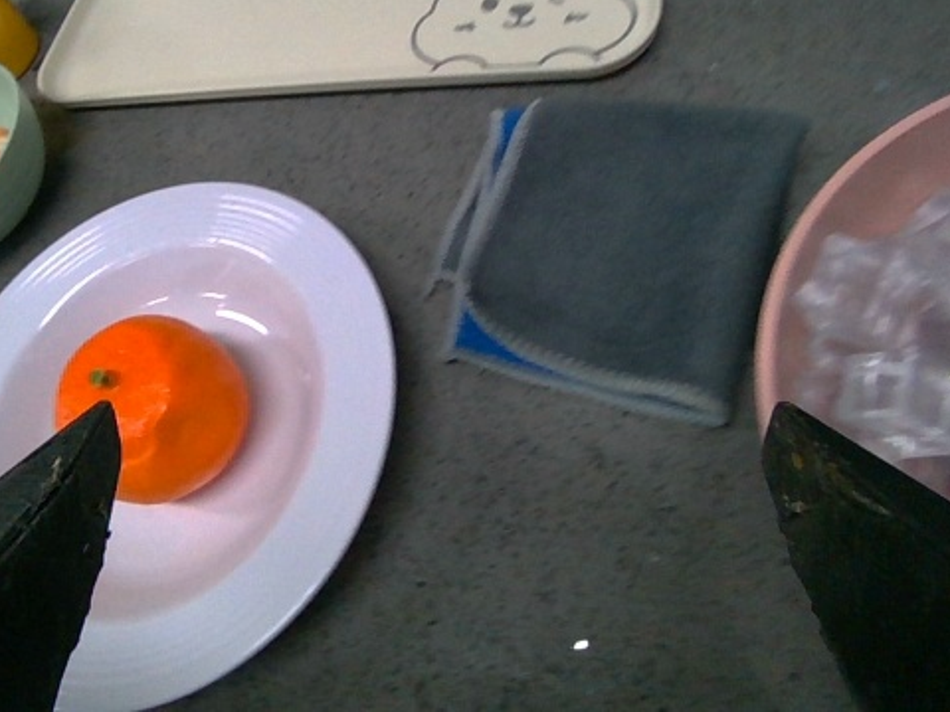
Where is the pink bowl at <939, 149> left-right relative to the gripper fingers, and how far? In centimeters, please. Close to 15.3cm right.
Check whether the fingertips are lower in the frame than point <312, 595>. No.
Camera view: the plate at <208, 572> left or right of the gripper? Left!
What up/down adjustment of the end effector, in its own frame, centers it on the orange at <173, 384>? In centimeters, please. Shift 12.3cm down.
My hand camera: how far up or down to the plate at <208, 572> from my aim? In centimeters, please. I'd say 18.5cm down.
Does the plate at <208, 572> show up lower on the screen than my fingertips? Yes.
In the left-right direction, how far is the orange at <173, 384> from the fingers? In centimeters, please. 7.9cm left or so.
